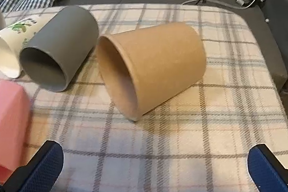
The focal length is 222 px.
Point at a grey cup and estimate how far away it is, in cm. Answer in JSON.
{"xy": [61, 51], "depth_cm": 22.4}
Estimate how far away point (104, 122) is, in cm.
22.9
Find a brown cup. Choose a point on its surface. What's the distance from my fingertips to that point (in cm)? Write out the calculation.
Where the fingertips would meet: pixel (159, 140), depth ≈ 12.9 cm
Brown cup: pixel (152, 68), depth ≈ 18.7 cm
Forward = object depth − fingertip depth = 18.7 − 12.9 = 5.8 cm
Right of the fingertips ≈ -0.5 cm
Down from the fingertips ≈ -4.6 cm
Total distance = √(forward² + right² + down²) = √(5.8² + (-0.5)² + (-4.6)²) = 7.4 cm
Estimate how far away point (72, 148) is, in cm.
20.6
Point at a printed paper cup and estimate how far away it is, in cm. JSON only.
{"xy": [11, 49], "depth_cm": 23.7}
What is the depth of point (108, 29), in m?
0.350
